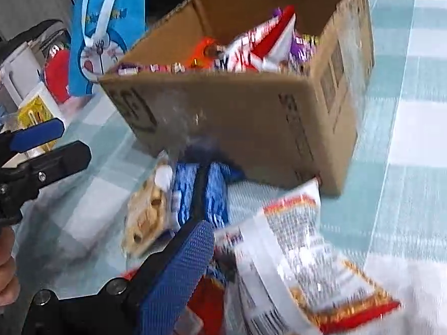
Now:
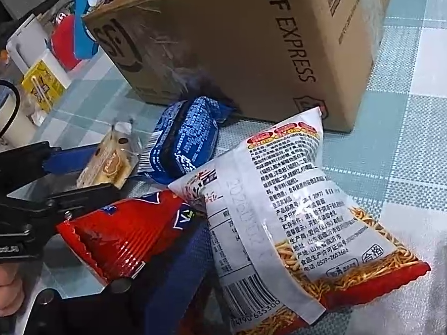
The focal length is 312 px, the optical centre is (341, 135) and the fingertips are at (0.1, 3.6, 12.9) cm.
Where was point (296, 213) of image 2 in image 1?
[304, 265]
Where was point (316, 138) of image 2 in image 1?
[315, 209]
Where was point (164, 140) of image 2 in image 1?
[190, 203]
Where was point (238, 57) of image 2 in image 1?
[250, 136]
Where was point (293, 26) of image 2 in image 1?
[298, 122]
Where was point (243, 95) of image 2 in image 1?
[248, 162]
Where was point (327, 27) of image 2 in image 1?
[325, 123]
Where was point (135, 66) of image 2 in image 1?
[149, 129]
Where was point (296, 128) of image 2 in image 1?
[301, 201]
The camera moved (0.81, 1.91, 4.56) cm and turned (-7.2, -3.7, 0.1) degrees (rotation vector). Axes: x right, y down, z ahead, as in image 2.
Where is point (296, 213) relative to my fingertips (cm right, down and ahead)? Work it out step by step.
Same point in image 1: (304, 265)
Lens distortion: too large to triangulate
Estimated depth ≈ 11.3 cm
Right of the camera = (x - centre x) · depth / focal length = (296 - 341) · 11.3 / 312 = -1.6 cm
Down from the camera = (y - centre y) · depth / focal length = (213 - 135) · 11.3 / 312 = 2.8 cm
Offset = (right, down, depth) - fingertips = (-1.6, 2.8, 11.3) - (0.1, 3.6, 12.9) = (-1.7, -0.8, -1.6) cm
Between the fingers? maybe
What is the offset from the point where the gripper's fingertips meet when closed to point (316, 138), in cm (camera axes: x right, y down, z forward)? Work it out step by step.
Same point in image 1: (315, 209)
Lens distortion: small
Corrected for the turn = (315, 209) rotated by (7.2, 3.7, -0.1) degrees = (336, 168)
Parallax in y = 168 - 138 = 30 px
Pixels from centre = 168 - 135 = 33 px
Depth = (focal length · move down - pixels from centre · move ahead) / parallax = (312 · 1.91 - 33 · 4.56) / 30 = (595.92 - 150.48) / 30 = 445.44 / 30 = 14.8 cm
Right of the camera = (x - centre x) · depth / focal length = (316 - 341) · 14.8 / 312 = -1.2 cm
Down from the camera = (y - centre y) · depth / focal length = (138 - 135) · 14.8 / 312 = 0.1 cm
Offset = (right, down, depth) - fingertips = (-1.2, 0.1, 14.8) - (0.1, 3.6, 12.9) = (-1.3, -3.5, 1.9) cm
Between the fingers? no
